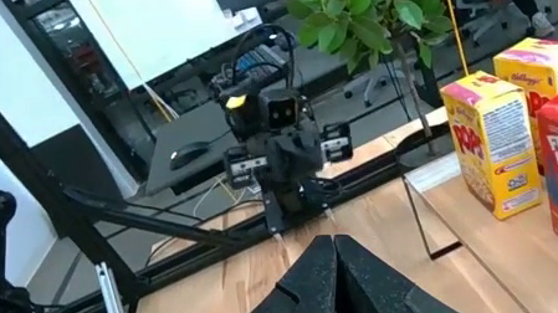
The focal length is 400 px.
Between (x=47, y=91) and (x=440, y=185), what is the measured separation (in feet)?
12.474

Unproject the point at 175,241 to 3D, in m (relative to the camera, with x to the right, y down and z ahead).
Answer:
(-0.233, 0.195, 0.919)

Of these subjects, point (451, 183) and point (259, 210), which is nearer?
point (451, 183)

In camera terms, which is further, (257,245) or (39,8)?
(39,8)

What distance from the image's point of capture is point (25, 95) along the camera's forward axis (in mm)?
3378

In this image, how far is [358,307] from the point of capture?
2.96 inches

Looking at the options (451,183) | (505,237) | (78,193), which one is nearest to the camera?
(505,237)

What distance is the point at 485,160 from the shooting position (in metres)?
0.349

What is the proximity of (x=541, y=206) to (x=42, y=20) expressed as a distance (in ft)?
12.979

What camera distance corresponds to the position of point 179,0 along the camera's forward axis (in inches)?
124.70

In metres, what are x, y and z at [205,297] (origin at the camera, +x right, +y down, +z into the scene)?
(-0.131, 0.253, 0.714)

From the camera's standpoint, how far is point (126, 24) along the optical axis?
10.658ft

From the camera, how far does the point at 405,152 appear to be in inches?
26.10

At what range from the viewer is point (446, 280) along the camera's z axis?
518 millimetres

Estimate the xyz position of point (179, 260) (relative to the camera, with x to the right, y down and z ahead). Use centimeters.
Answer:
(-20.4, 21.5, 82.9)

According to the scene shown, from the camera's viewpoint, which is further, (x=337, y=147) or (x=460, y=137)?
(x=337, y=147)

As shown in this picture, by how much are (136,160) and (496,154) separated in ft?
12.688

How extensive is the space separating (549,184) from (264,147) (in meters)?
0.340

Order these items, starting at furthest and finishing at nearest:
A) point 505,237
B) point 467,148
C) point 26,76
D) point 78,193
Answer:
1. point 26,76
2. point 78,193
3. point 467,148
4. point 505,237

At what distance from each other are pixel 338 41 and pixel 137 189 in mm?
3677

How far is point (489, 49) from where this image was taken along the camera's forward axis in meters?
3.201

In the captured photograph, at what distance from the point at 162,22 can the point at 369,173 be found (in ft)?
9.407

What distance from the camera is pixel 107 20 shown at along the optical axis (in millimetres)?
3248
